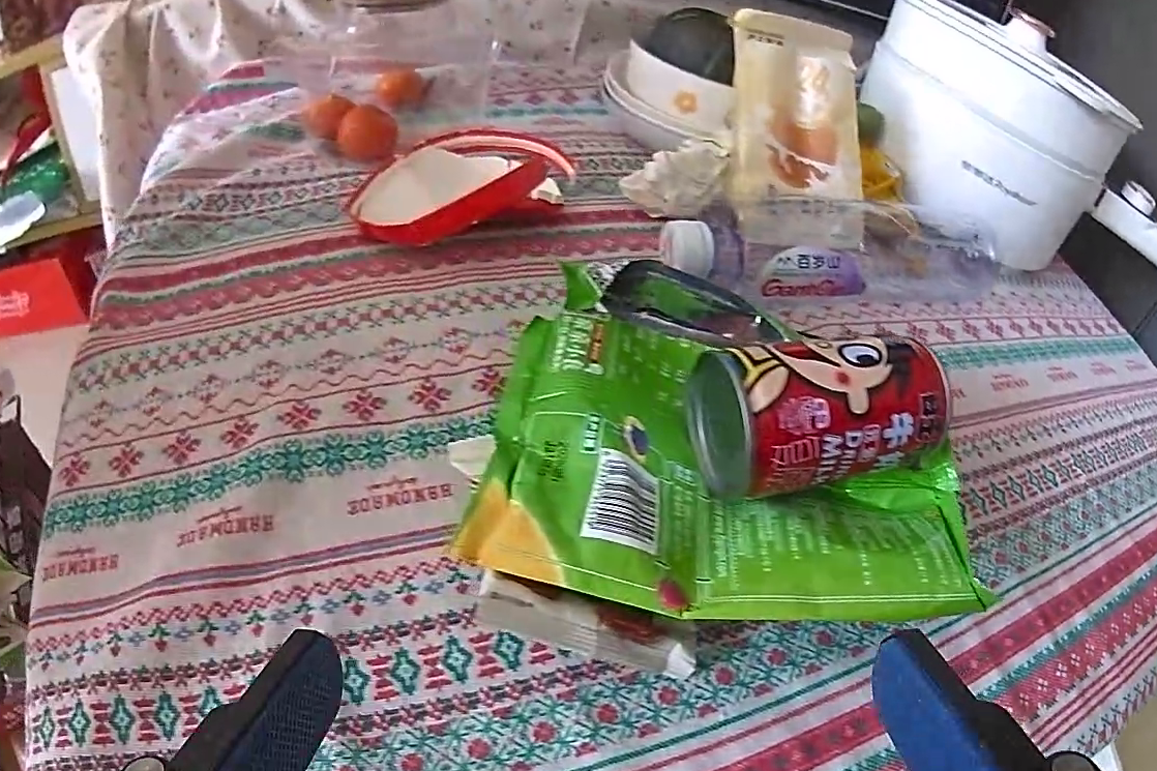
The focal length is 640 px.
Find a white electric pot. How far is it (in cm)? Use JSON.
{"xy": [995, 131], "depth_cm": 35.0}
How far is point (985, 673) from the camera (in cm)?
22.6
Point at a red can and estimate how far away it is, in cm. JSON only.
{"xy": [817, 412], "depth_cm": 19.5}
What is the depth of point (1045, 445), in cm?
32.1
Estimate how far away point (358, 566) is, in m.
0.216
